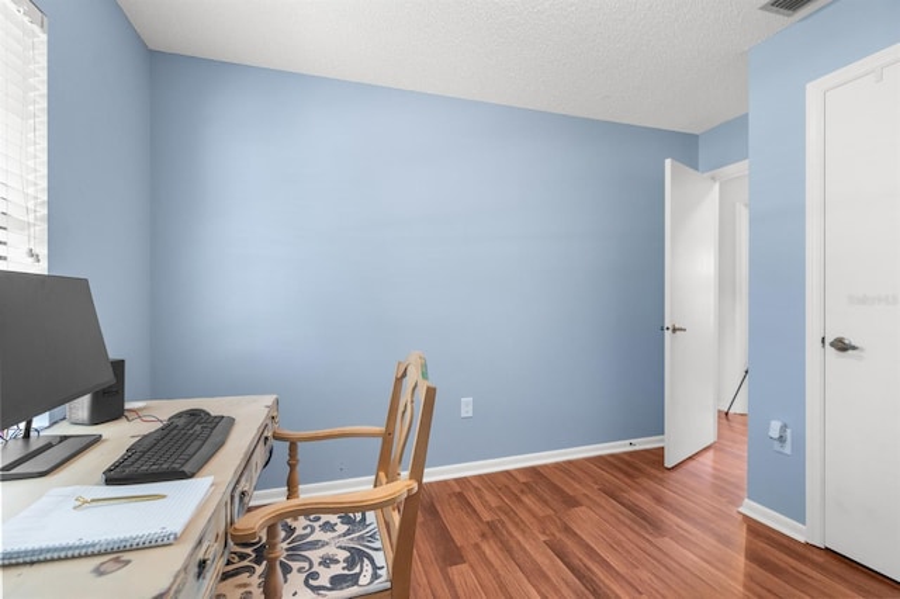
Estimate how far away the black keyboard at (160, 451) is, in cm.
99.4
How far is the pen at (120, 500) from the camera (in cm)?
77.1
